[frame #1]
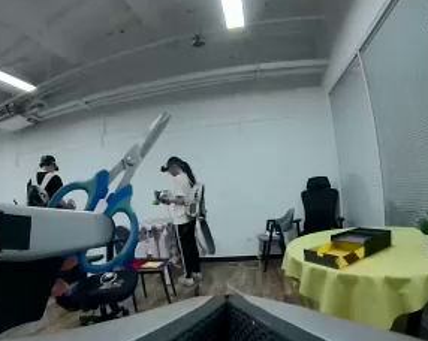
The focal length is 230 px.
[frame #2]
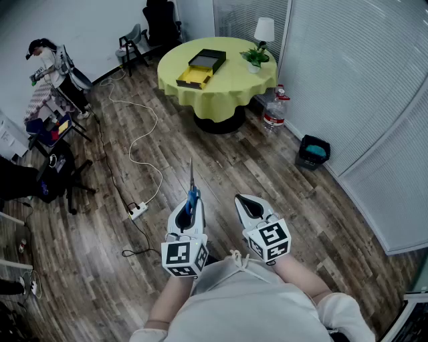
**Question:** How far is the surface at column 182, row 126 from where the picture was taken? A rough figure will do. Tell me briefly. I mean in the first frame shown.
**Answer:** Depth: 3.7 metres.

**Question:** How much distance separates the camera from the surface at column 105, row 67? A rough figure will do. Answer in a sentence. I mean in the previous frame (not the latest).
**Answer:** The camera is 3.7 metres from the surface at column 105, row 67.

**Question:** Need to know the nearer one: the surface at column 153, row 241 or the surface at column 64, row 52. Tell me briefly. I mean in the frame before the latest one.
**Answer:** The surface at column 153, row 241, it seems.

